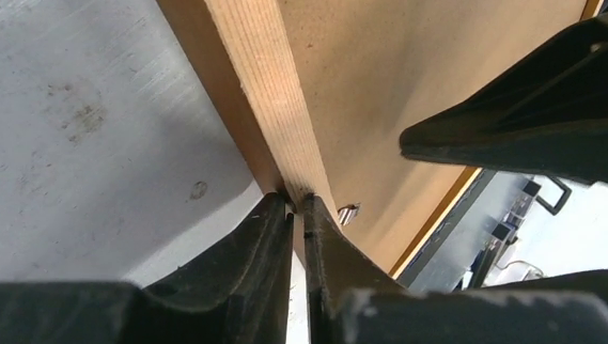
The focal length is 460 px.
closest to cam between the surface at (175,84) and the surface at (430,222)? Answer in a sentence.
It looks like the surface at (175,84) is nearer.
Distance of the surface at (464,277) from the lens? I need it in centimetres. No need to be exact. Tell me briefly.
95 cm from the camera.
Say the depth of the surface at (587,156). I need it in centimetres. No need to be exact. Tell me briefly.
Estimated at 12 cm.
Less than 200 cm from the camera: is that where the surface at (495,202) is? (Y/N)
Y
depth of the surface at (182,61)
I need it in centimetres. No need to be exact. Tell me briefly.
Estimated at 11 cm.
